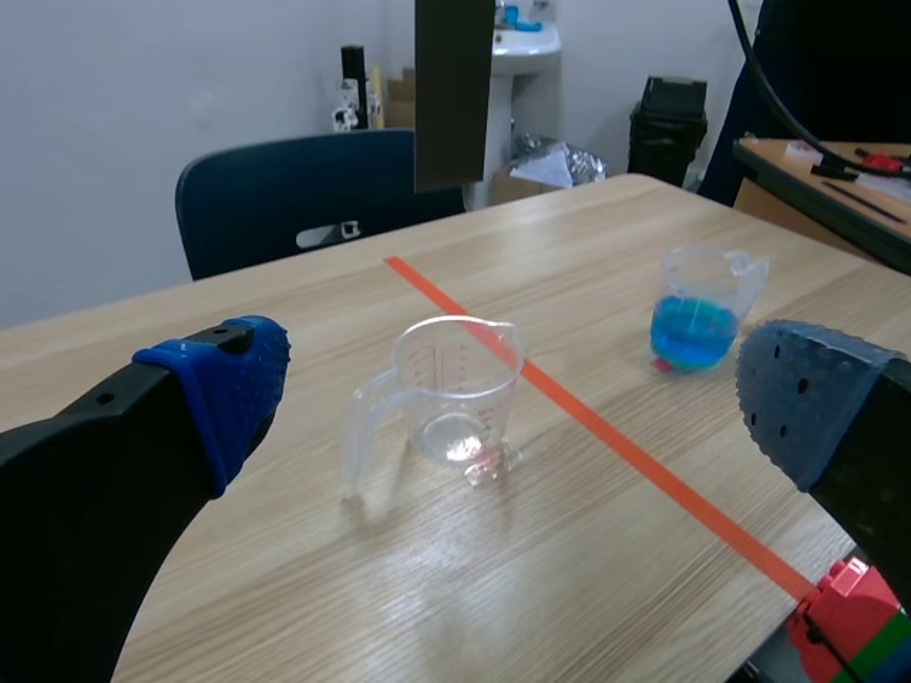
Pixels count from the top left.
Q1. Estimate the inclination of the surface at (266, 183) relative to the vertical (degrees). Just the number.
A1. 17

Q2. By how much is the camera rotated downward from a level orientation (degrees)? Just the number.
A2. 36

